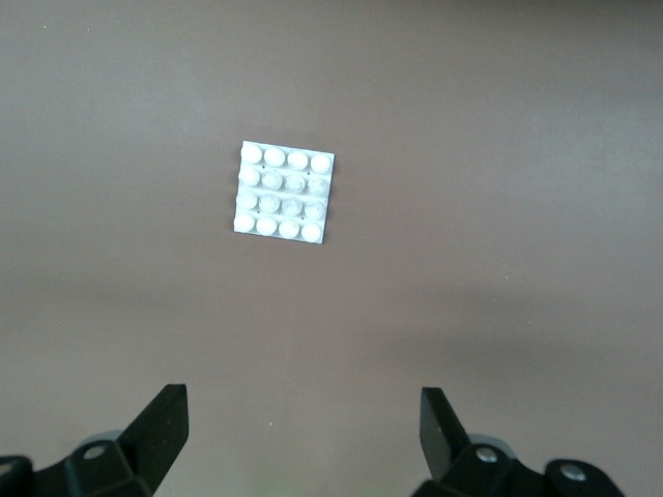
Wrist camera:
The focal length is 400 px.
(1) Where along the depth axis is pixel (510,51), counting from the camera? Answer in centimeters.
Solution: Maybe 53.2 centimeters.
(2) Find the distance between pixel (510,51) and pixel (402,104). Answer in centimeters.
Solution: ~15.8 centimeters
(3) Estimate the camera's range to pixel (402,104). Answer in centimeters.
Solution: 54.7 centimeters or so.
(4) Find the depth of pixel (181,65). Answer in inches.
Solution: About 21.4 inches from the camera.
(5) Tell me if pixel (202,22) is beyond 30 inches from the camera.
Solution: no
